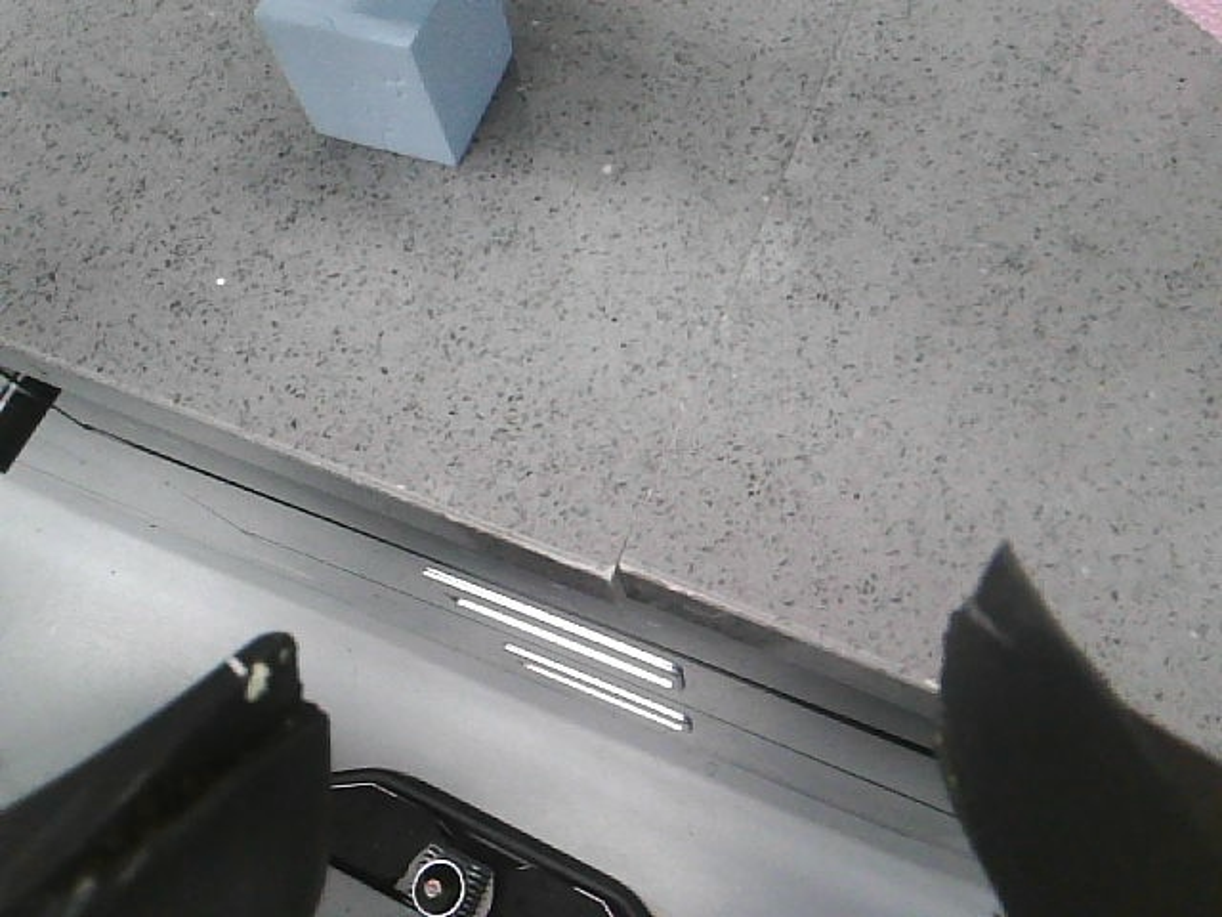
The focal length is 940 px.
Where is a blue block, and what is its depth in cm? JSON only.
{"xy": [388, 75], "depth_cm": 31.8}
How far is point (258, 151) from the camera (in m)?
0.368
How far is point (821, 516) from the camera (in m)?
0.290
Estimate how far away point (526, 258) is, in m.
0.337
